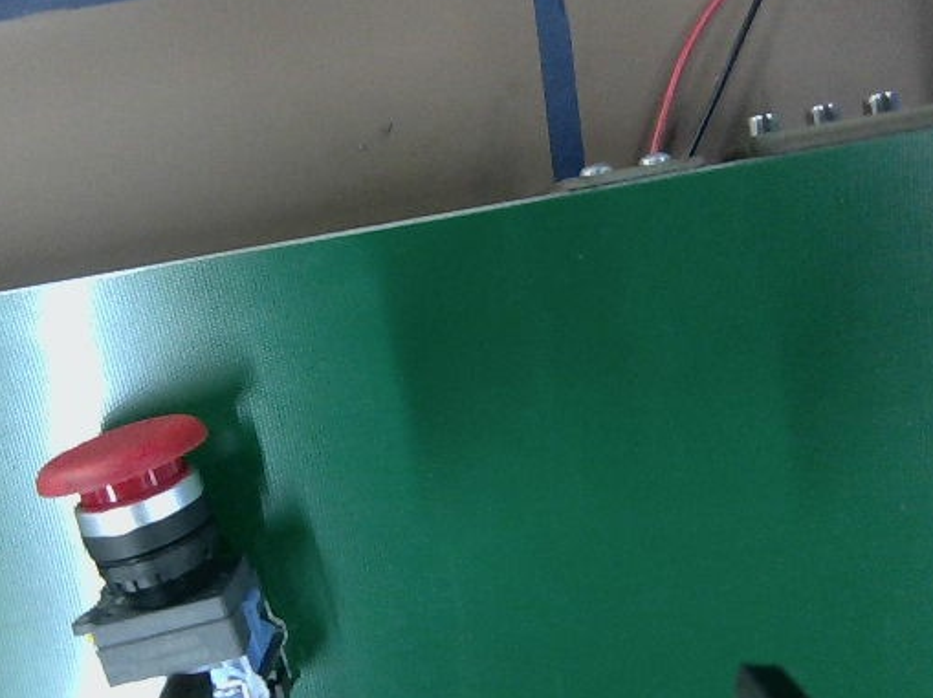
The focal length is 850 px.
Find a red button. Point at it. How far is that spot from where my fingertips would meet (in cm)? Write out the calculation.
Where the fingertips would meet: at (469, 687), depth ≈ 16.0 cm
Red button: at (132, 462), depth ≈ 18.7 cm
Ahead = object depth - fingertip depth = 18.7 - 16.0 = 2.7 cm
Right of the fingertips ≈ -7.2 cm
Down from the fingertips ≈ -4.0 cm
Distance = √(ahead² + right² + down²) = √(2.7² + (-7.2)² + (-4.0)²) = 8.7 cm
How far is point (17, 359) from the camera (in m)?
0.212
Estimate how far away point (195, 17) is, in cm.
26.7
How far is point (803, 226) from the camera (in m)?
0.202
